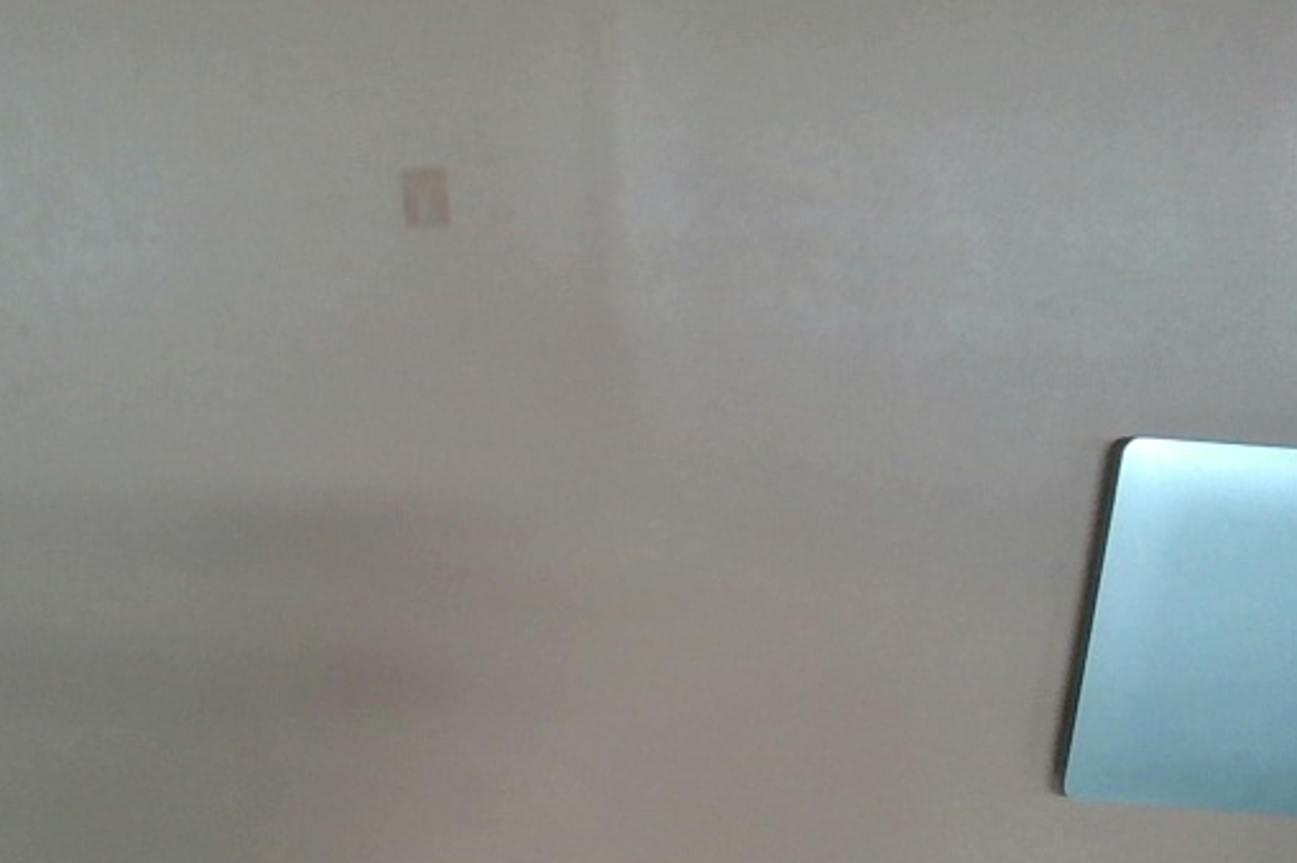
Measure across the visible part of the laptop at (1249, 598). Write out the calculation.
True size: about 21.0 cm
Edge pixels: (1234, 808), (1261, 447)
Size in the image = sqrt((1261 - 1234)^2 + (808 - 447)^2) = 362 px
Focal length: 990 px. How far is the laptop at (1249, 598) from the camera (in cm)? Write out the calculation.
Distance = focal length * true size / size in the image = 990 * 21.0 / 362 = 57.4 cm
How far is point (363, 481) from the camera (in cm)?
55.6
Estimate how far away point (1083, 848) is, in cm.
58.7
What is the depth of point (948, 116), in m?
0.504
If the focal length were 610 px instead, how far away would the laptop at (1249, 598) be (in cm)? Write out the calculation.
Distance = focal length * true size / size in the image = 610 * 21.0 / 362 = 35.4 cm
